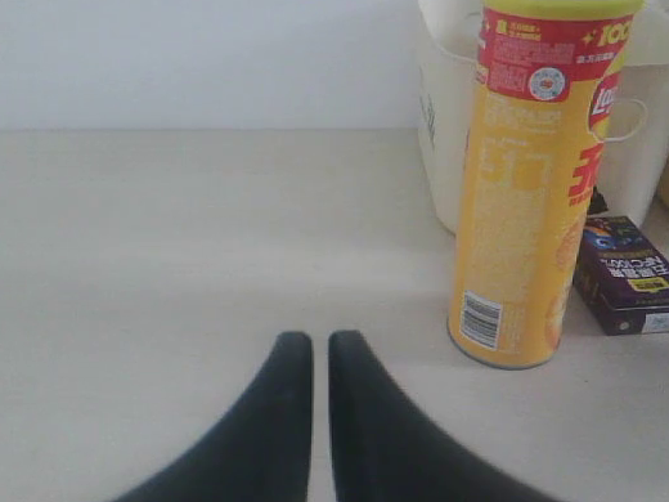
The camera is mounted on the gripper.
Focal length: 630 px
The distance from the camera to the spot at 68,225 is 51.5 centimetres.
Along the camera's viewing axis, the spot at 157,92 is 65.6 centimetres out.
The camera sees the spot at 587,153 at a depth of 30.3 centimetres.
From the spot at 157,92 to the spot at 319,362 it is 60.5 centimetres.
